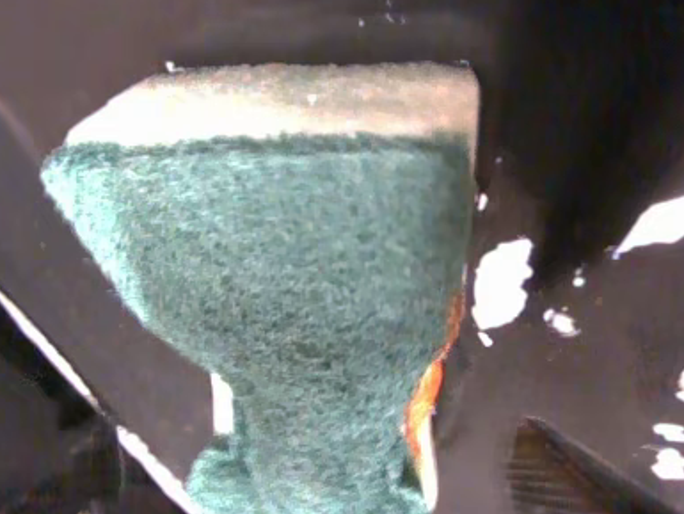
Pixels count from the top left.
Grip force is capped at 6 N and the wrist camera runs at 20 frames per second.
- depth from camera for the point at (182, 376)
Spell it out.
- fifteen centimetres
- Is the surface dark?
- Yes, it's dark.
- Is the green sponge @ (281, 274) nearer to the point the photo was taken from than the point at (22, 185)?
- yep
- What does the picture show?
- A fuzzy teal-green, sponge-like piece with a pale cream top edge and a bit of orange at its side lies on a dark, shiny surface with bright reflections.
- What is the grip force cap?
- 6 N
